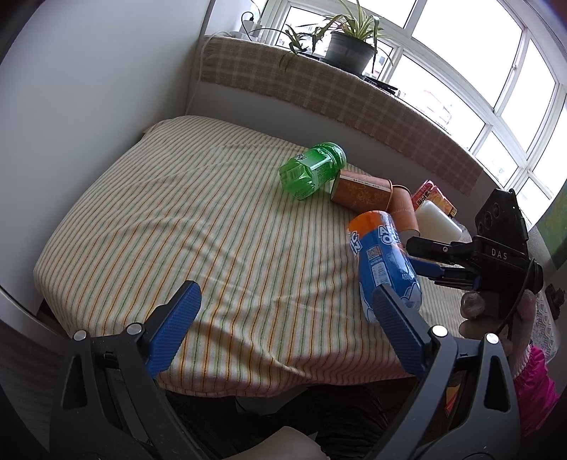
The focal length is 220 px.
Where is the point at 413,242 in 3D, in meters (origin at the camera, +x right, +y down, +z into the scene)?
(0.122, 0.016, 0.180)

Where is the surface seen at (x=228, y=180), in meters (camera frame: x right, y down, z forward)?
(-0.078, -0.061, 0.294)

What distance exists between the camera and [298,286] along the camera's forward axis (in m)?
0.21

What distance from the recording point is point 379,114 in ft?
1.54

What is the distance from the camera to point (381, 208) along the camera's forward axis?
0.994 feet

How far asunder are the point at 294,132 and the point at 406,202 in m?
0.35

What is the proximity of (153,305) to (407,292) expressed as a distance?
22.2 centimetres

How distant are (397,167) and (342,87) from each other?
0.27 m

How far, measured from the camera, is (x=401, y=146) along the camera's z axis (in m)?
0.51

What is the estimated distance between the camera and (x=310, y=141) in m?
0.54

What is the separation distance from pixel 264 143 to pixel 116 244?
326 millimetres

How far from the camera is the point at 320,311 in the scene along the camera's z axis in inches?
7.90

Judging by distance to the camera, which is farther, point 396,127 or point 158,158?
point 396,127

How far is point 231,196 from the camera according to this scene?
27.7 cm

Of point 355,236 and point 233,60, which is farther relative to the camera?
point 233,60

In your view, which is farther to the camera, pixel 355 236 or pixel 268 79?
pixel 268 79

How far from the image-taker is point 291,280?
0.22 metres

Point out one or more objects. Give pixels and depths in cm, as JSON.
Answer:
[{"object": "striped table", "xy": [177, 219], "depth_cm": 21.8}, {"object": "green bottle", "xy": [312, 168], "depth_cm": 28.5}]
